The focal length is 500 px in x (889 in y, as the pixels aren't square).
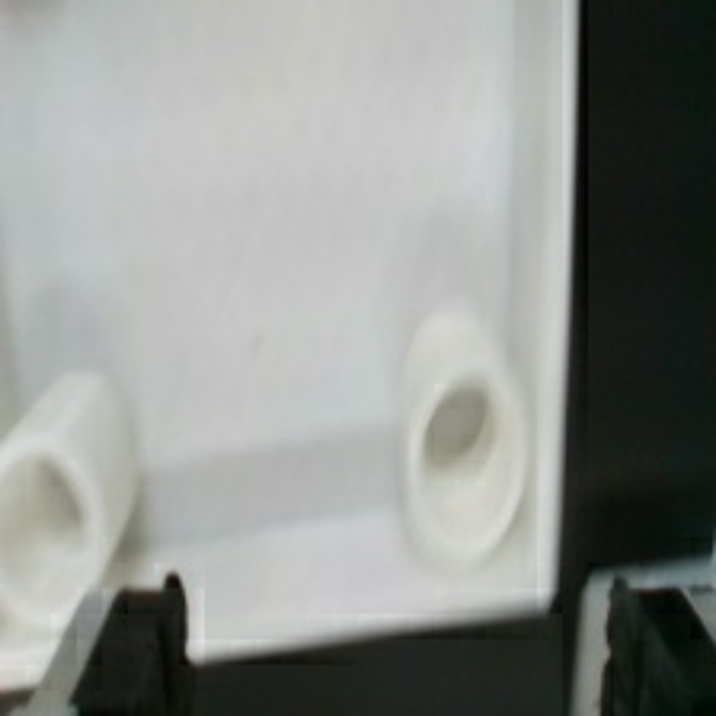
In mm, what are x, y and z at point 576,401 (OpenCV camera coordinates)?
(70, 9, 167)

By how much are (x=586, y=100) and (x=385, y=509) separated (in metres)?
0.10

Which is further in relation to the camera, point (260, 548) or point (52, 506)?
point (260, 548)

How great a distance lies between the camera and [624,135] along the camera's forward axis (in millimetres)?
153

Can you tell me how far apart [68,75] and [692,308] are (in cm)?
19.3

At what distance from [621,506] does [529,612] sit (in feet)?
0.12

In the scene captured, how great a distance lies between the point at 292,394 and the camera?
16.1 cm

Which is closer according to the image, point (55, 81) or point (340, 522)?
point (55, 81)

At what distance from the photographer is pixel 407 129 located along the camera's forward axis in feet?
0.49

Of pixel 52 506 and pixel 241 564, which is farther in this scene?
pixel 241 564

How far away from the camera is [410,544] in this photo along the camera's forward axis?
6.77 inches

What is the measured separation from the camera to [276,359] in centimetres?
15.8

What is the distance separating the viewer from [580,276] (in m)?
0.16

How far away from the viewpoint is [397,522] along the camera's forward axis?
0.559 feet

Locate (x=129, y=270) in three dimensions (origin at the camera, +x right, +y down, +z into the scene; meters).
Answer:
(-0.070, -0.014, 0.151)

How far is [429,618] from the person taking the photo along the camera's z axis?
177 mm

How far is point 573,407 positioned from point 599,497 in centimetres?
2.2

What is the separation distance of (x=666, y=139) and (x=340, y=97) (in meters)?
0.10

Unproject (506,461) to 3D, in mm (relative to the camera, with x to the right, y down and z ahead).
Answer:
(46, 20, 163)

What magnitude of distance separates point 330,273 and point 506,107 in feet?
0.20

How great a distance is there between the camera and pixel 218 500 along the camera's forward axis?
16.5cm
